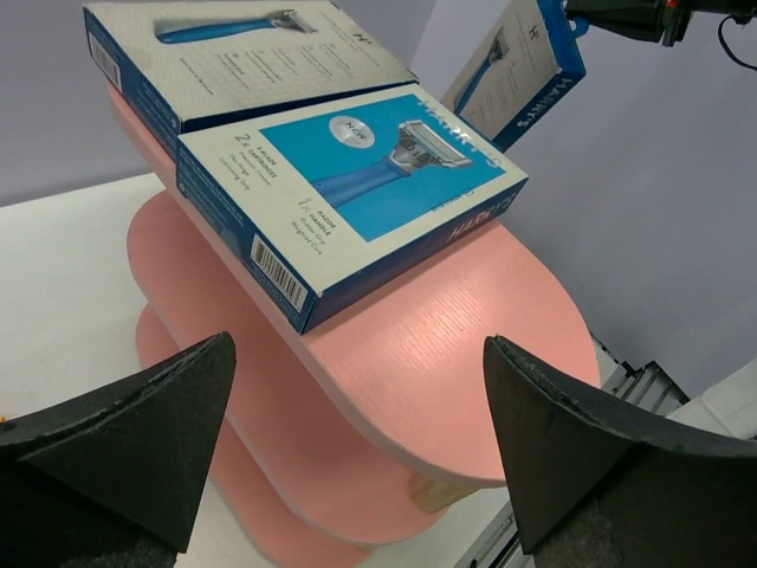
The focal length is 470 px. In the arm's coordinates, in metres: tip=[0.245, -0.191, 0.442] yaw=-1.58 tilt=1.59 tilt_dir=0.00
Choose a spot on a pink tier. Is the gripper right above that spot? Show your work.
Pink tier: pixel (279, 535)
Spot straight below the gripper: (334, 389)
Offset right in the image: about 0.037 m, ignoring height (the point only appears left of the landing spot because of the viewpoint)
Offset up in the image: about 0.029 m, ignoring height (the point only appears below the landing spot because of the viewpoint)
Image right, in the arm's axes = (cos(yaw), sin(yaw)) = (cos(-1.58), sin(-1.58)) = (-0.009, -1.000)
Image up, in the arm's axes = (-sin(yaw), cos(yaw)) = (1.000, -0.009)
Move = offset right * image right + offset up * image up = 0.037 * (-0.009, -1.000) + 0.029 * (1.000, -0.009) = (0.029, -0.037) m
Target = tip + move = (0.245, -0.191) + (0.029, -0.037) = (0.274, -0.228) m
Length of the move = sqrt(0.029^2 + (-0.037)^2) = 0.047 m
Lined up (within 0.02 m)? 0.047 >= 0.02, so no
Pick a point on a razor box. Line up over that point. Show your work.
Razor box: pixel (332, 195)
Spot straight below the gripper: (334, 389)
Offset right in the image: about -0.011 m
Offset up in the image: about 0.105 m
Image right, in the arm's axes = (cos(yaw), sin(yaw)) = (cos(-1.58), sin(-1.58)) = (-0.009, -1.000)
Image up, in the arm's axes = (-sin(yaw), cos(yaw)) = (1.000, -0.009)
Move = offset right * image right + offset up * image up = -0.011 * (-0.009, -1.000) + 0.105 * (1.000, -0.009) = (0.105, 0.010) m
Target = tip + move = (0.245, -0.191) + (0.105, 0.010) = (0.350, -0.181) m
Length of the move = sqrt(0.105^2 + 0.010^2) = 0.105 m
Already lined up (within 0.02 m)? 0.105 >= 0.02, so no
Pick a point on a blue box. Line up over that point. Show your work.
Blue box: pixel (526, 64)
Spot straight below the gripper: (334, 389)
Offset right in the image: about 0.163 m
Offset up in the image: about 0.381 m
Image right, in the arm's axes = (cos(yaw), sin(yaw)) = (cos(-1.58), sin(-1.58)) = (-0.009, -1.000)
Image up, in the arm's axes = (-sin(yaw), cos(yaw)) = (1.000, -0.009)
Move = offset right * image right + offset up * image up = 0.163 * (-0.009, -1.000) + 0.381 * (1.000, -0.009) = (0.380, -0.166) m
Target = tip + move = (0.245, -0.191) + (0.380, -0.166) = (0.625, -0.357) m
Length of the move = sqrt(0.380^2 + (-0.166)^2) = 0.415 m
Already lined up (within 0.02 m)? 0.415 >= 0.02, so no
